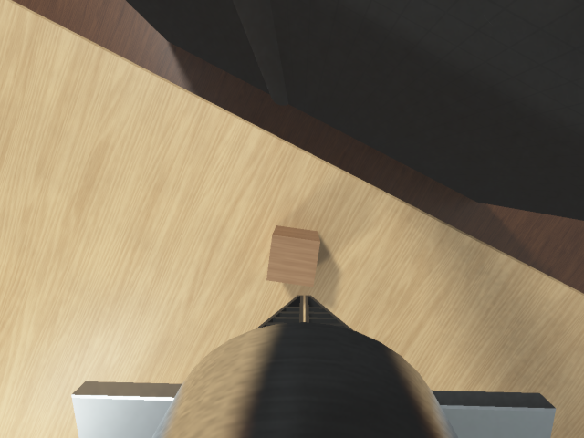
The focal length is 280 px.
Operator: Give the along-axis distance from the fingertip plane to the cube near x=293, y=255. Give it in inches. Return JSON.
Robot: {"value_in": 2.8}
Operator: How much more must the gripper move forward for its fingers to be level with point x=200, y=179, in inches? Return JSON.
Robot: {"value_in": 4.3}
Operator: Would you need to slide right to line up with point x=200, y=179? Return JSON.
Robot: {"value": false}
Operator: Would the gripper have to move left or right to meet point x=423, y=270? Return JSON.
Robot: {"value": "right"}
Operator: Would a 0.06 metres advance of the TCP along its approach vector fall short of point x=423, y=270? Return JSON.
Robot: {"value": true}
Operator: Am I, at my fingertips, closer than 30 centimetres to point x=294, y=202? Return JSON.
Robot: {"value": true}
